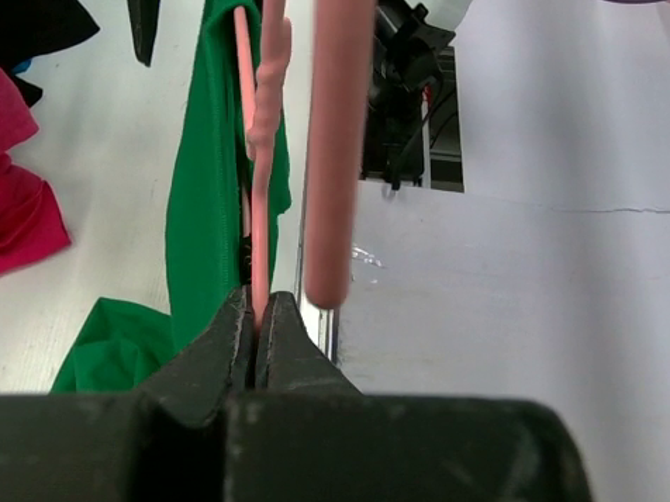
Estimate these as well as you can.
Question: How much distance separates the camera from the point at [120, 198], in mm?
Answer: Approximately 551 millimeters

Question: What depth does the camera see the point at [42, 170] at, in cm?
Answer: Approximately 55.3 centimeters

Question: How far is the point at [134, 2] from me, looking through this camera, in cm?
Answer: Approximately 22.7 centimeters

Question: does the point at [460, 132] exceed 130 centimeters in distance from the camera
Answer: Nope

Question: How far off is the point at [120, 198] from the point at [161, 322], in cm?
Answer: Approximately 15.6 centimeters

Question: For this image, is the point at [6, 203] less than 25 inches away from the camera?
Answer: Yep

